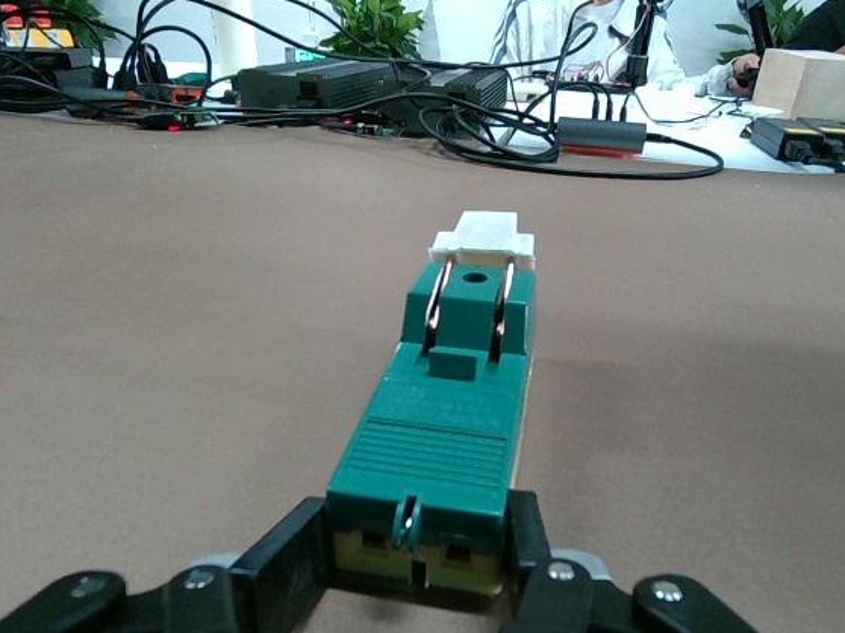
**Question:** the load switch at (442, 414), width
No need to be exact. Say it as you would aloud.
**Answer:** Four centimetres.

**Question:** How far off is the load switch at (442, 414) from whoever took this picture? No need to be exact. Say it as you would aloud.
**Answer:** Sixteen centimetres.

